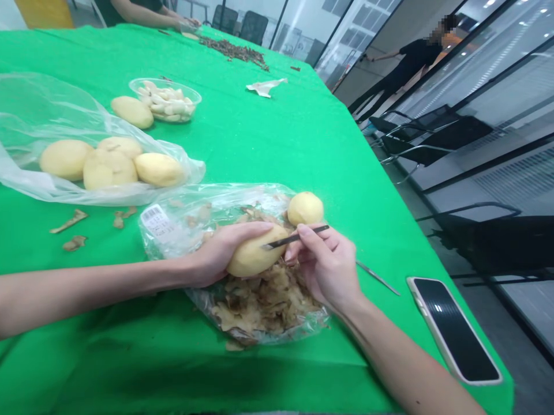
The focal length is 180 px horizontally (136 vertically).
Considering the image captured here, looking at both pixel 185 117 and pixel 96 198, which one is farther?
pixel 185 117

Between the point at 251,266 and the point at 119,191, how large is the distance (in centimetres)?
17.8

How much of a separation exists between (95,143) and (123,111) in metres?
0.131

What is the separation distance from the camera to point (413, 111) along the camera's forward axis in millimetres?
4445

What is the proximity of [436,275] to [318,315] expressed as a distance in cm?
27.6

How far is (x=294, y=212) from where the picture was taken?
286 millimetres

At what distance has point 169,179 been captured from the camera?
24.3cm

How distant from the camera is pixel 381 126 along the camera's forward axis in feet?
8.424

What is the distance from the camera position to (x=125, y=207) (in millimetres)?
217

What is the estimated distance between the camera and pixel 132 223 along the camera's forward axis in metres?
0.207

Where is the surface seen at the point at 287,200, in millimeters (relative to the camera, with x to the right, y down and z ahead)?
(17, -17, 338)

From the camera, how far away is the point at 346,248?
0.663 ft

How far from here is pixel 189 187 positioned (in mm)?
236

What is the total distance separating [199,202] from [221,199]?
0.120ft

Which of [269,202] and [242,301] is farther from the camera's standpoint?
[269,202]

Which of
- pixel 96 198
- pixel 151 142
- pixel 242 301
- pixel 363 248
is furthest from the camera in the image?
pixel 363 248

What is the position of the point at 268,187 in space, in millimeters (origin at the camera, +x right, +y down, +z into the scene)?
(-18, -50, 339)

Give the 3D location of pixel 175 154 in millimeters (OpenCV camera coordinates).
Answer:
(-156, -108, 257)

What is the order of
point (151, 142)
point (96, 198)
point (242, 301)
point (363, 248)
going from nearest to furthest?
point (96, 198)
point (242, 301)
point (151, 142)
point (363, 248)

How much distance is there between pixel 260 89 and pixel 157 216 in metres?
0.862

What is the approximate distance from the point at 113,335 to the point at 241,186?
0.268 metres

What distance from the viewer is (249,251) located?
17.5cm
